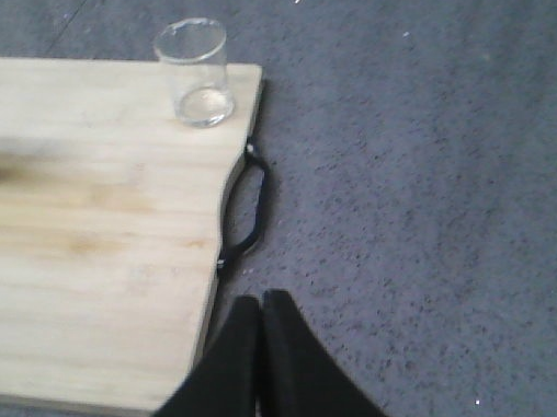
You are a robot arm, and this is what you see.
Is point (231, 300) or is point (315, 101) the farther one from the camera?
Options: point (231, 300) | point (315, 101)
Answer: point (315, 101)
Which of these two is further from the camera: point (411, 331), point (201, 100)?
Options: point (411, 331) | point (201, 100)
Answer: point (201, 100)
Taking depth into account, what's the distance between point (315, 101) and point (201, 100)?
Options: 15.8 centimeters | 10.1 centimeters
Answer: 10.1 centimeters
What distance is there between point (231, 300) and point (455, 257)?
Options: 40.6 centimeters | 13.6 centimeters | 70.0 centimeters | 23.5 centimeters
Answer: 13.6 centimeters
